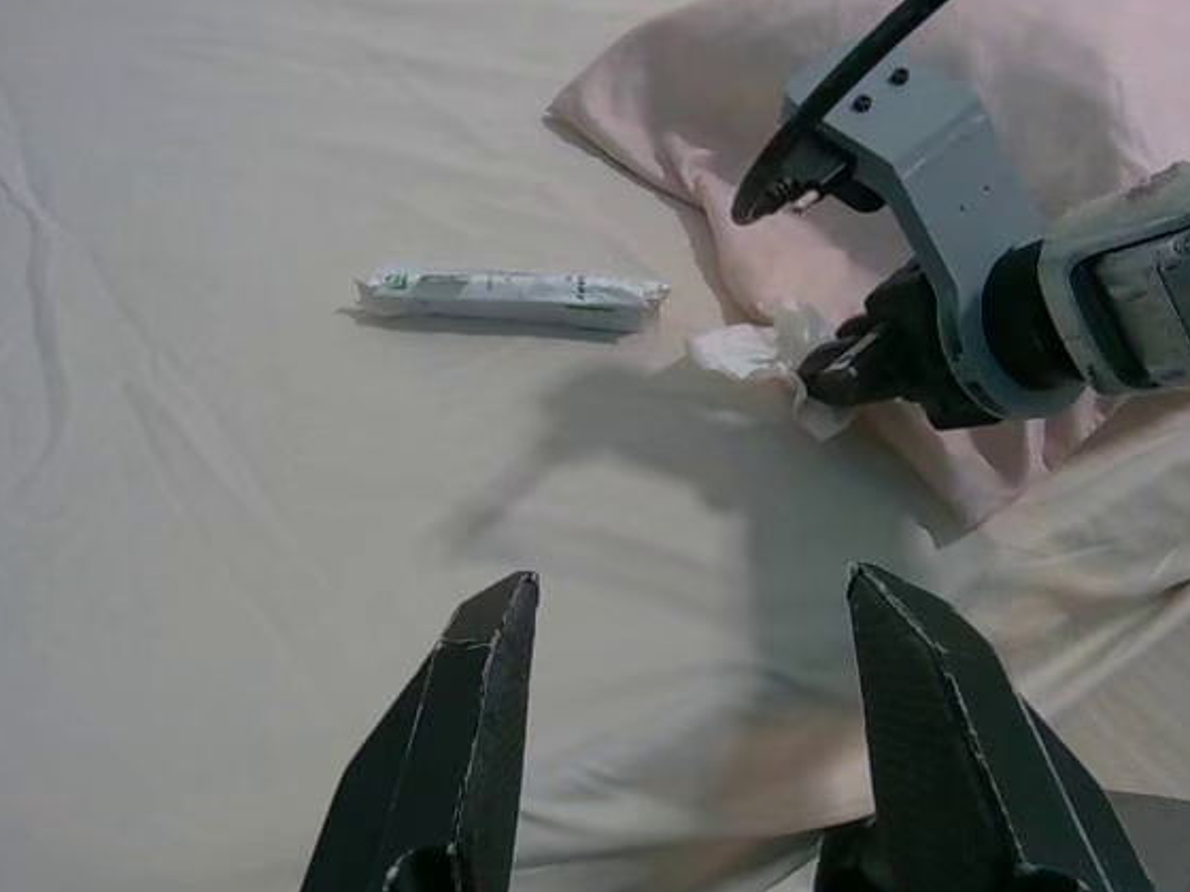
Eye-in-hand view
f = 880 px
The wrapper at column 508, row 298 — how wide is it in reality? 2.4 centimeters.
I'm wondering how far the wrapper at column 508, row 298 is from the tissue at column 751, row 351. 11.4 centimeters.
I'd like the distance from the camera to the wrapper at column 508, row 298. 40.7 centimeters.
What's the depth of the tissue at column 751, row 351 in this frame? 38.5 centimeters.
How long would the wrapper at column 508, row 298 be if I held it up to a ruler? 14.1 centimeters.
